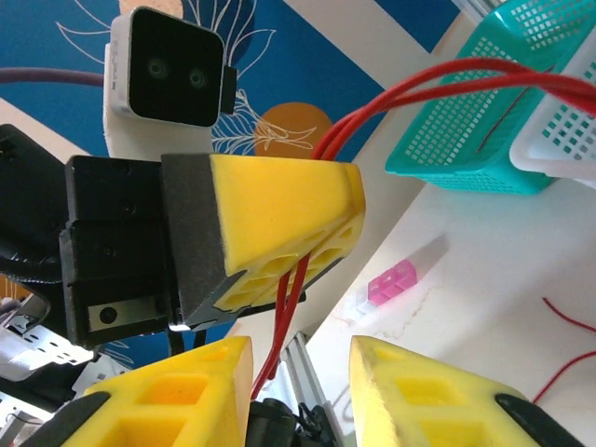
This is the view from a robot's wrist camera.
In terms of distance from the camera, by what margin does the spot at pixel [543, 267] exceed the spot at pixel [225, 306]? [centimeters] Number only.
26.8
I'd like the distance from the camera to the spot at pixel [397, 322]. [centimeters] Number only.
53.7
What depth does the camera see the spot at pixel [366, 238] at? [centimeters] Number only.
75.4
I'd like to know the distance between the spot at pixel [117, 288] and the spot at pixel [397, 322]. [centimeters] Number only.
47.3
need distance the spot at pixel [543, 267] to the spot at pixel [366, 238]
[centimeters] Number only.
38.4
